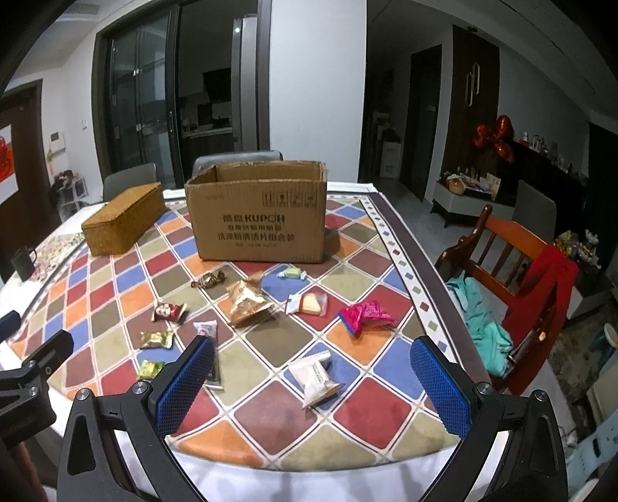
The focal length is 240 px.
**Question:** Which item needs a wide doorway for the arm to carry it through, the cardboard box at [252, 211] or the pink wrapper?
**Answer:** The cardboard box

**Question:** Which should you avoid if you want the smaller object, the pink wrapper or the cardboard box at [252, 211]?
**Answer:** The cardboard box

